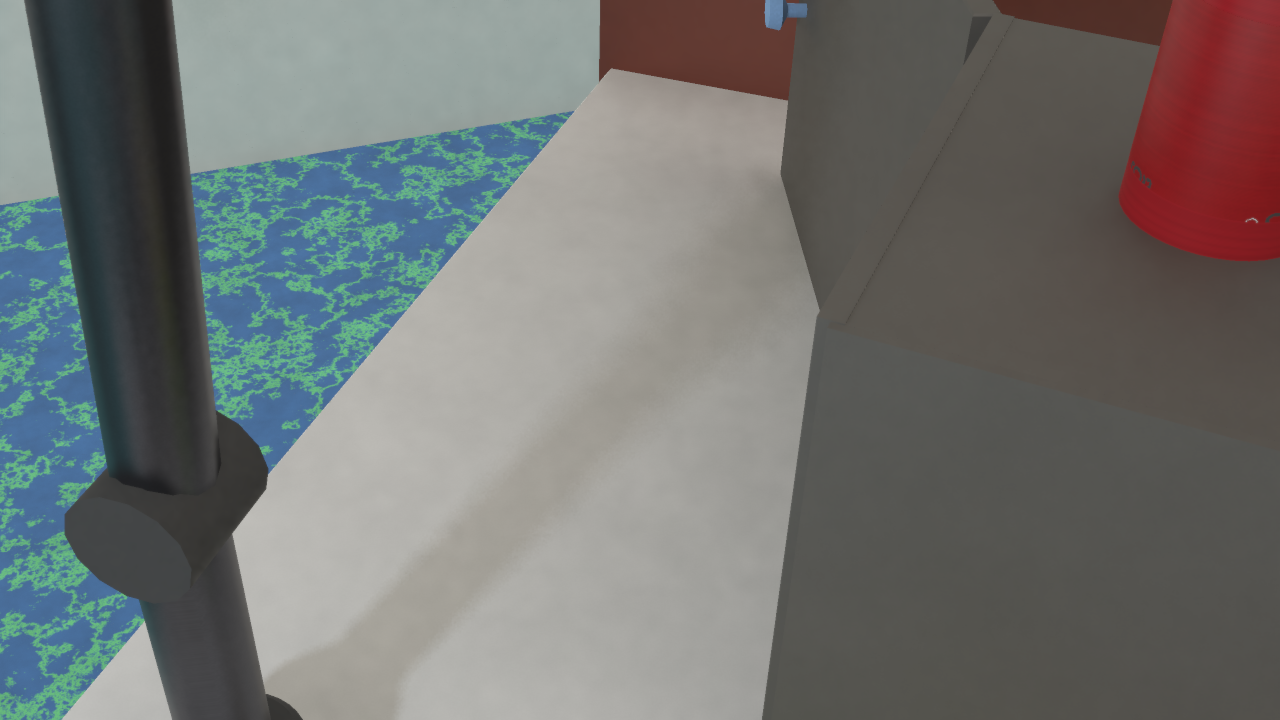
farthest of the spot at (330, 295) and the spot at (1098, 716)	the spot at (330, 295)
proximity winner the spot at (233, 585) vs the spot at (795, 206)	the spot at (233, 585)
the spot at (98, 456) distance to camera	198.2 cm
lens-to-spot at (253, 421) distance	205.5 cm
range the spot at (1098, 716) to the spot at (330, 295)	199.6 cm
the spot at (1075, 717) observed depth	46.2 cm
